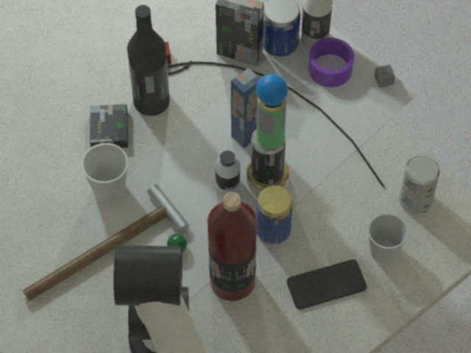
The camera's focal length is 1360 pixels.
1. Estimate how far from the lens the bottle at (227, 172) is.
approximately 8.6 feet
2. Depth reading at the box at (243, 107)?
approximately 8.6 feet
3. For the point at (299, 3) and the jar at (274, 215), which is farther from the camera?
the point at (299, 3)
